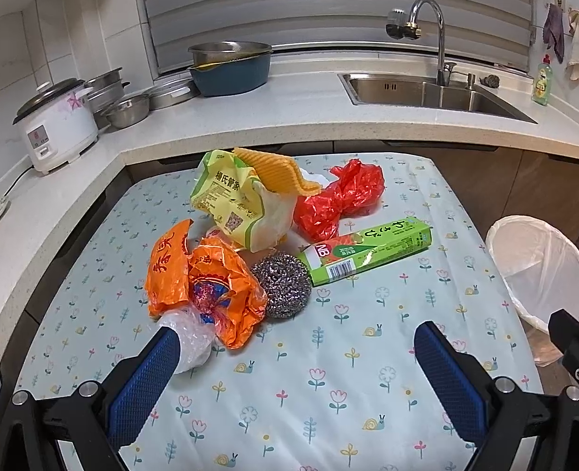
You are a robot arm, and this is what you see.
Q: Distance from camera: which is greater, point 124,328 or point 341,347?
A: point 124,328
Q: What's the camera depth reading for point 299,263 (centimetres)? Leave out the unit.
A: 31.7
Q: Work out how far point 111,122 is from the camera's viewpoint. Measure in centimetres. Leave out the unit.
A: 74.2
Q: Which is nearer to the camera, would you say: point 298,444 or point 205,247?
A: point 298,444
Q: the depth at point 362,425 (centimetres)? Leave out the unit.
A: 20.8
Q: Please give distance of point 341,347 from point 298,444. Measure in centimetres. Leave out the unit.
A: 10.6
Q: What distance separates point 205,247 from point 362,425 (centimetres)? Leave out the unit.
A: 23.5
